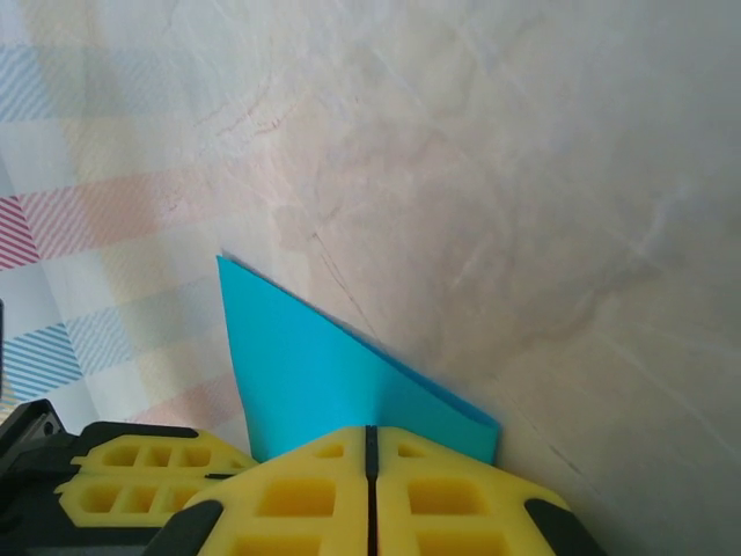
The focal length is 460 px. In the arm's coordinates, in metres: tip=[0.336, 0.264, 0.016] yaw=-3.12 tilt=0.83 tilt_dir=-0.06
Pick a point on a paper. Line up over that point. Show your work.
Paper: at (312, 382)
Going straight down, the gripper lands at: (391, 438)
Offset right in the picture ≈ -0.025 m
Offset up in the picture ≈ 0.002 m
Picture right, in the arm's axes = (cos(yaw), sin(yaw)) = (cos(-3.12), sin(-3.12)) = (-1.000, -0.022)
Picture up, in the arm's axes = (-sin(yaw), cos(yaw)) = (0.022, -1.000)
Move = offset right × picture right + offset up × picture up = -0.025 × (-1.000, -0.022) + 0.002 × (0.022, -1.000) = (0.025, -0.001) m
Target = tip + move = (0.336, 0.264) + (0.025, -0.001) = (0.361, 0.263) m
Distance to move = √(0.025² + (-0.001)²) = 0.025 m
Lined up before moving (within 0.02 m)? 0.025 ≥ 0.02, so no
